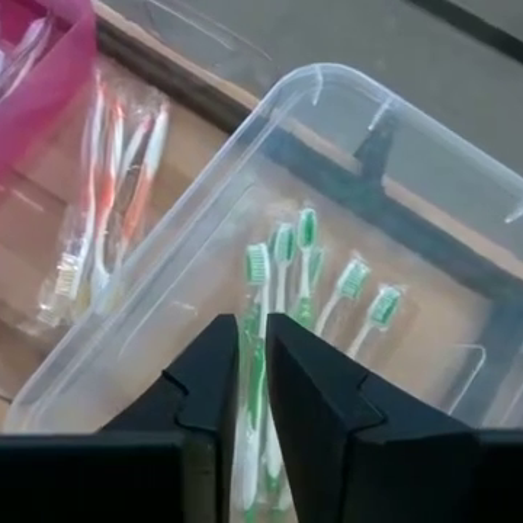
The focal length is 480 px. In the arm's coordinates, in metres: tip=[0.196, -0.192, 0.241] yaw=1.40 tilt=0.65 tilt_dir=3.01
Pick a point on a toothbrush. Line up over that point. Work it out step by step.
Toothbrush: pixel (384, 307)
Where the gripper would land: (238, 378)
Offset right in the image ≈ 0.109 m
Offset up in the image ≈ 0.052 m
Image right, in the arm's axes = (cos(yaw), sin(yaw)) = (cos(1.40), sin(1.40)) = (0.170, 0.985)
Image up, in the arm's axes = (-sin(yaw), cos(yaw)) = (-0.985, 0.170)
Move = offset right * image right + offset up * image up = 0.109 * (0.170, 0.985) + 0.052 * (-0.985, 0.170) = (-0.033, 0.116) m
Goal = tip + move = (0.196, -0.192) + (-0.033, 0.116) = (0.163, -0.076) m
Length of the move = sqrt((-0.033)^2 + 0.116^2) = 0.121 m
Lined up before the move (within 0.02 m)? 0.121 >= 0.02, so no
